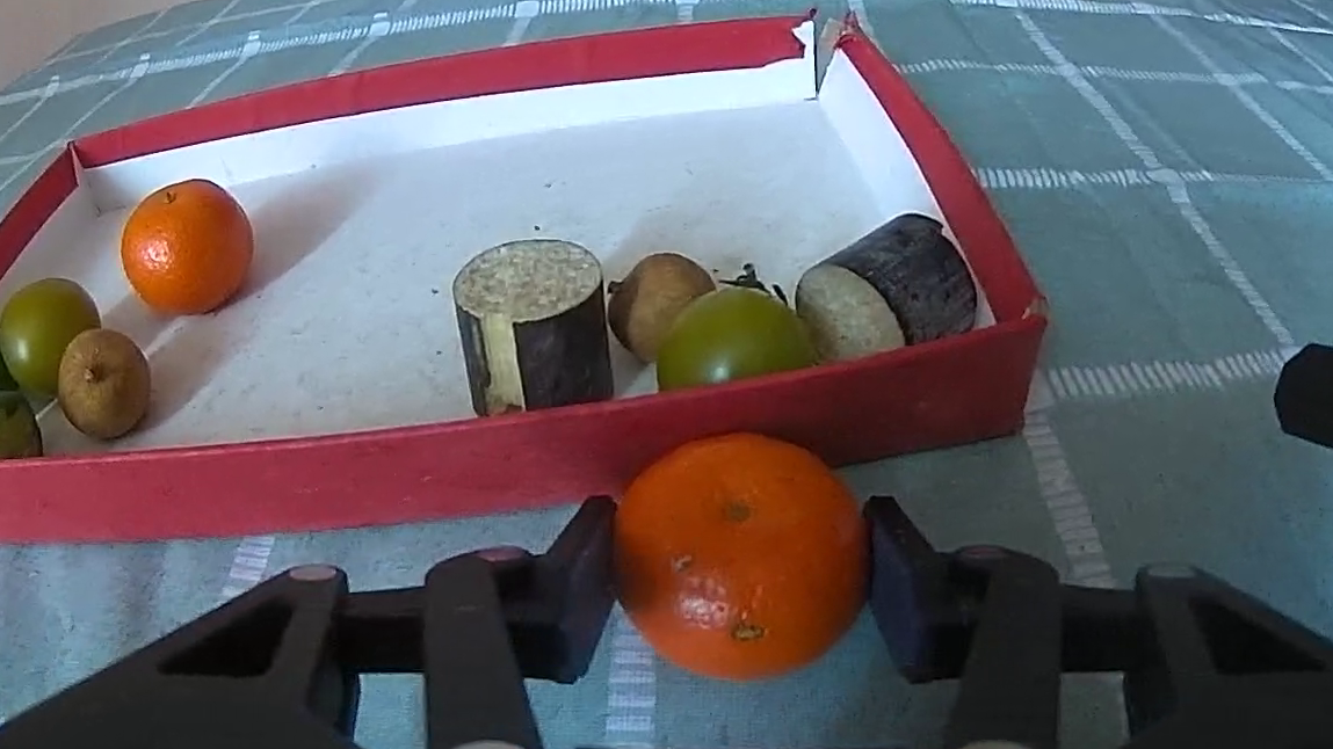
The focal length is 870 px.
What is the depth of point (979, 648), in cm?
7.9
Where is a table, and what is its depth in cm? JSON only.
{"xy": [1231, 223], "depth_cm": 26.4}
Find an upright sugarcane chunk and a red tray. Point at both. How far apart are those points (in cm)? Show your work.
Upright sugarcane chunk: pixel (531, 327), depth ~ 17.3 cm
Red tray: pixel (442, 472), depth ~ 15.7 cm
Offset in the image plane ~ 3.1 cm
Depth offset = 17.3 - 15.7 = 1.6 cm
Total distance = sqrt(offset in the image plane**2 + depth offset**2) = sqrt(3.1**2 + 1.6**2) = 3.5 cm
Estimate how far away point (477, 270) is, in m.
0.188
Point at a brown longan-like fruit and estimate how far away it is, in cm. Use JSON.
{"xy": [102, 382], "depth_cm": 17.5}
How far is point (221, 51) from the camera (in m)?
0.445
